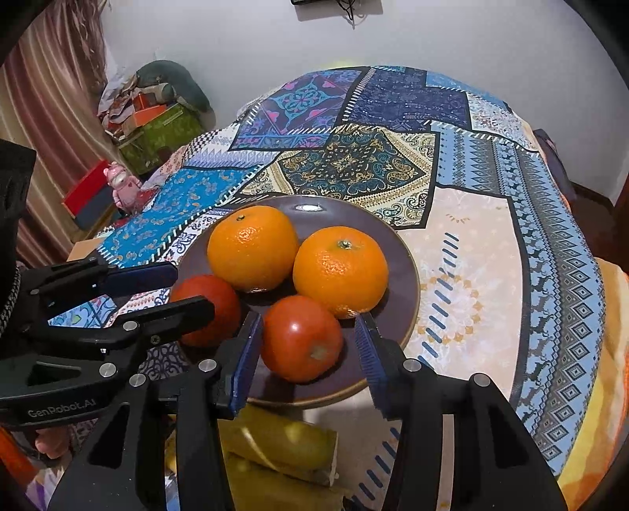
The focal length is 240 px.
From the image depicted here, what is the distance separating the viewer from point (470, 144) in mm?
250

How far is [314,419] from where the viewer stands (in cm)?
12.4

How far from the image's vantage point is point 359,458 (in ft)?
0.34

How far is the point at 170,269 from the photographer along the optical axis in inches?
5.79

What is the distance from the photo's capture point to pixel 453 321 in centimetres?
14.1

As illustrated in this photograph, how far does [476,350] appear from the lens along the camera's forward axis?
121 mm

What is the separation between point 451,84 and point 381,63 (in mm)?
804

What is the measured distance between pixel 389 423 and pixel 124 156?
71.46 inches

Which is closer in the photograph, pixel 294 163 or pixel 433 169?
pixel 433 169

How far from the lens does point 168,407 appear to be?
0.198 ft

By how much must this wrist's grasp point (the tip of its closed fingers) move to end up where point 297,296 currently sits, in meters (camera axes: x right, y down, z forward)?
(-0.007, -0.017, 0.007)

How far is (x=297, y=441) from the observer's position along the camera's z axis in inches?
3.82

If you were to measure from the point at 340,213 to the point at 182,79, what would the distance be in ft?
5.03

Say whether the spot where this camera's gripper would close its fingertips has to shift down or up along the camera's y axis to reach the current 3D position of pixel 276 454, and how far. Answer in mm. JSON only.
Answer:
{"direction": "down", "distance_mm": 59}

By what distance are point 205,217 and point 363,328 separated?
9.06 inches

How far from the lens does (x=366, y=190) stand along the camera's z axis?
0.25m

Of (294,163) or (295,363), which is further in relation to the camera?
(294,163)

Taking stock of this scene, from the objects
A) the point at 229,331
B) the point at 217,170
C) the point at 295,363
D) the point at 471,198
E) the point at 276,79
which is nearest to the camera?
the point at 295,363

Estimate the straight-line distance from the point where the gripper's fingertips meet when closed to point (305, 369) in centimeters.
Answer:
2.3

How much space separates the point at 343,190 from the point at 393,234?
0.09 m

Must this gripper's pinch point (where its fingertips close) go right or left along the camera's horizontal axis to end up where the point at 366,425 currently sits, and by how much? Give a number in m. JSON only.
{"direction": "right", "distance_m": 0.034}

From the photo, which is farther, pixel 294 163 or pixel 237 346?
pixel 294 163

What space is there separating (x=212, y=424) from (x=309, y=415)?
92 mm

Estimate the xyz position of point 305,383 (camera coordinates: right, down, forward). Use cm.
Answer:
(-0.1, 7.2, 13.2)

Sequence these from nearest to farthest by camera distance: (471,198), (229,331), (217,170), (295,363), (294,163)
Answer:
(295,363)
(229,331)
(471,198)
(294,163)
(217,170)

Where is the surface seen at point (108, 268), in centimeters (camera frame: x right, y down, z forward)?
(-12.9, 0.5, 11.9)

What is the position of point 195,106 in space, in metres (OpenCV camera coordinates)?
(-0.705, -0.968, 1.183)
